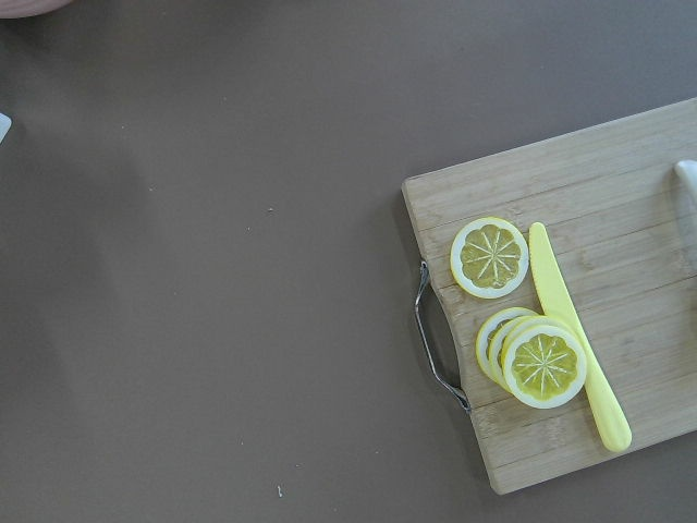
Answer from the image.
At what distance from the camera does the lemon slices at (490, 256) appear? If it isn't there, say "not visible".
roughly 372 mm

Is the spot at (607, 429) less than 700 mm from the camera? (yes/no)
yes

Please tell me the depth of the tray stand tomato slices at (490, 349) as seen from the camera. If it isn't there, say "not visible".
not visible

